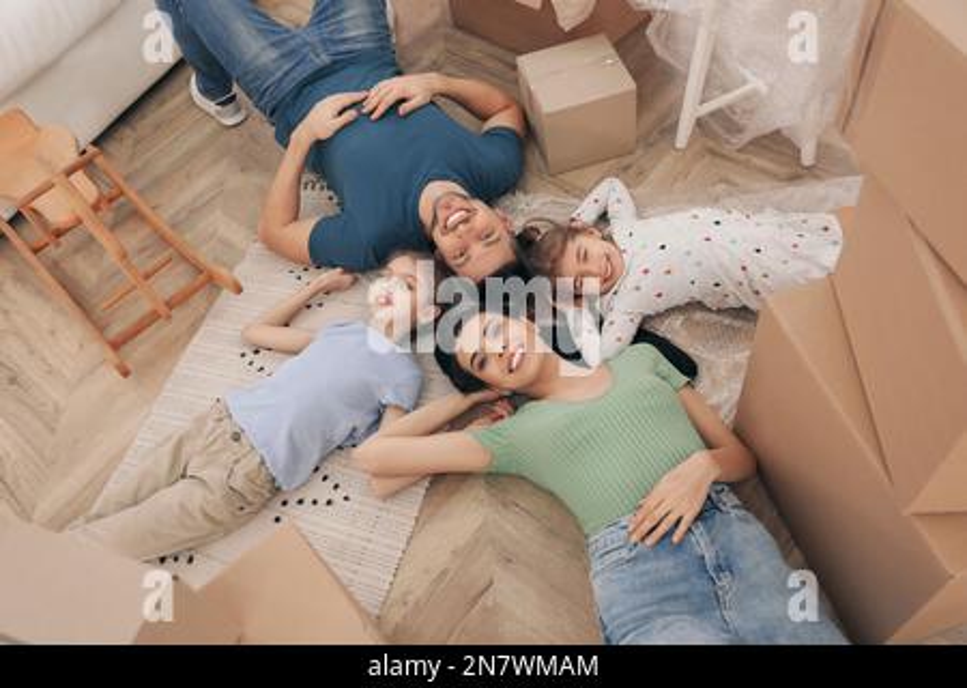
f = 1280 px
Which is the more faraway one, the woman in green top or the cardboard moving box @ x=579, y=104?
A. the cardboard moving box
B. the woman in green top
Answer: A.
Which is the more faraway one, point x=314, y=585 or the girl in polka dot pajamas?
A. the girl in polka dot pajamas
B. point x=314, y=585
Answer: A.
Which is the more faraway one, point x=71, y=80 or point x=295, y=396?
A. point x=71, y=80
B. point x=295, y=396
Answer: A.
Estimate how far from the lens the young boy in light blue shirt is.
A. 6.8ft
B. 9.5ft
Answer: B.
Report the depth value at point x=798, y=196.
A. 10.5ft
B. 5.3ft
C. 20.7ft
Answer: A.
